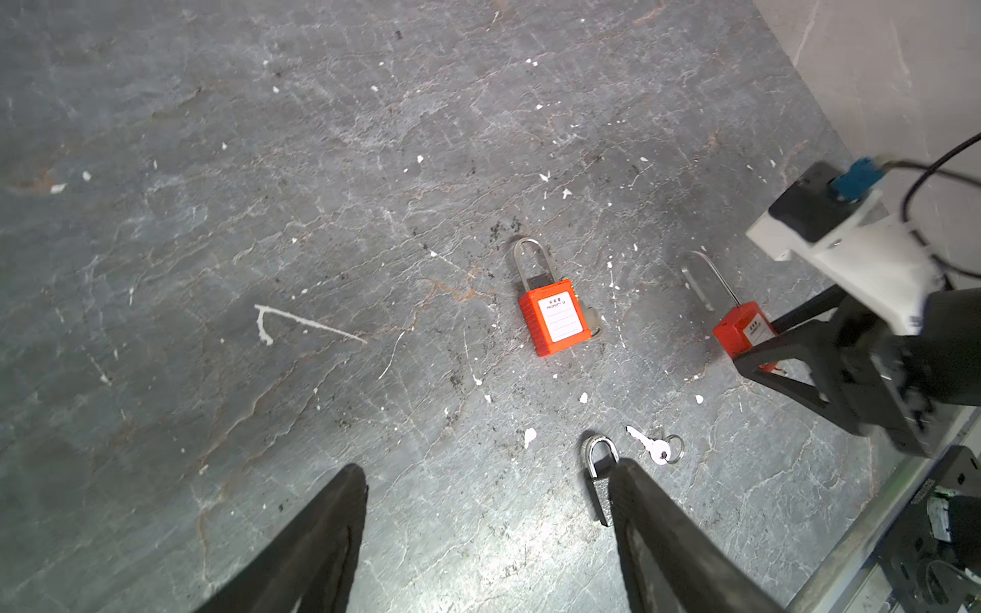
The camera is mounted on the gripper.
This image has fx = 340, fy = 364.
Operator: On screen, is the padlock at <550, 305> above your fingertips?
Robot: Yes.
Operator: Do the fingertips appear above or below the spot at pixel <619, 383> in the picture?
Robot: The fingertips appear below the spot at pixel <619, 383> in the picture.
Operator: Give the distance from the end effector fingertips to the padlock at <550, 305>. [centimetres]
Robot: It's 17 cm.
